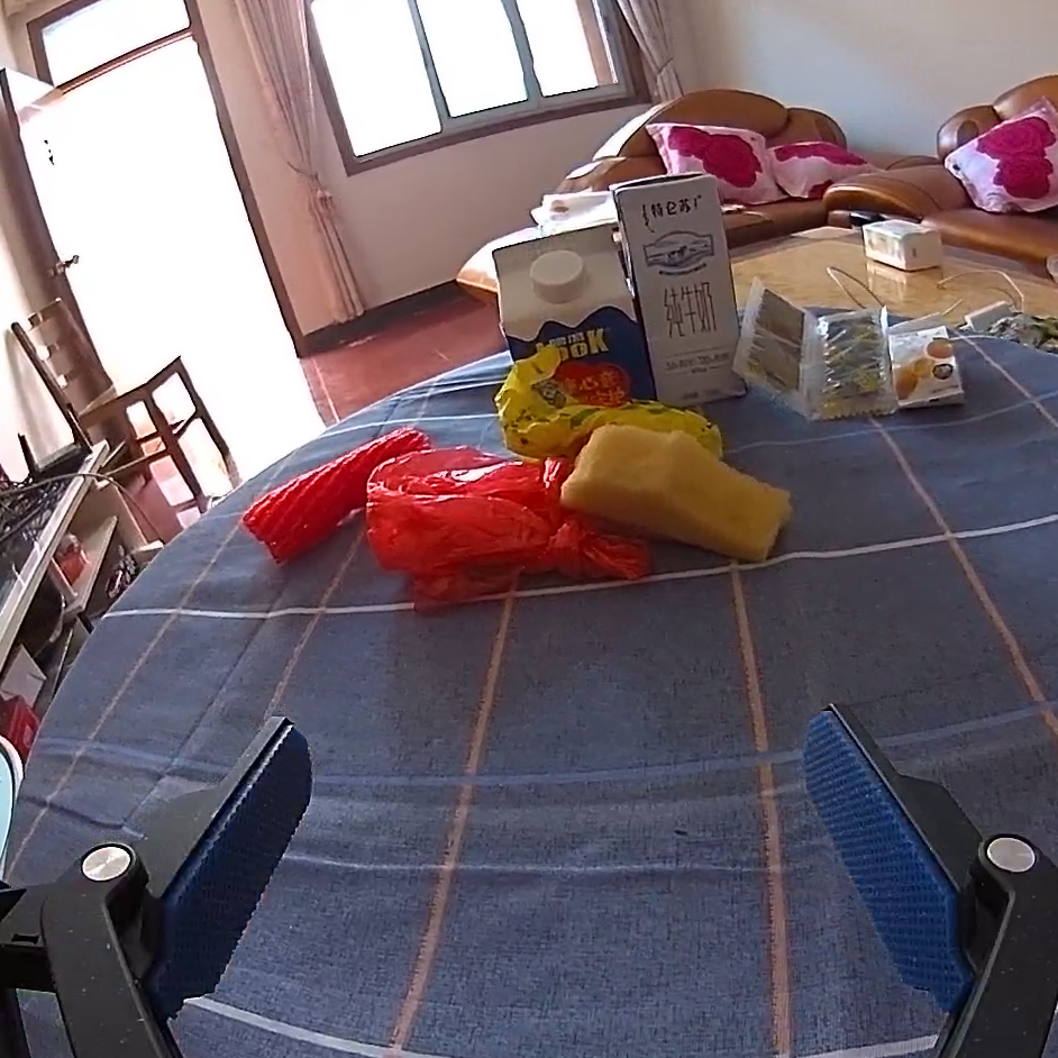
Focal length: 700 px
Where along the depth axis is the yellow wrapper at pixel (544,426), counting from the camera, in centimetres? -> It's about 33 centimetres away.
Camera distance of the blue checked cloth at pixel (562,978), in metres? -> About 0.15 metres.
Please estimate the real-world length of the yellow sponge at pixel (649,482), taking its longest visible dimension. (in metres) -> I'd put the yellow sponge at pixel (649,482) at 0.08 metres.
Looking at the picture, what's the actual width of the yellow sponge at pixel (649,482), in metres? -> 0.04 metres, roughly.
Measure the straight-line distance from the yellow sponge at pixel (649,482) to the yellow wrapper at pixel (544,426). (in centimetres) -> Looks like 9 centimetres.
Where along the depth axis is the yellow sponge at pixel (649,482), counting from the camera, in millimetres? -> Roughly 255 millimetres from the viewpoint.
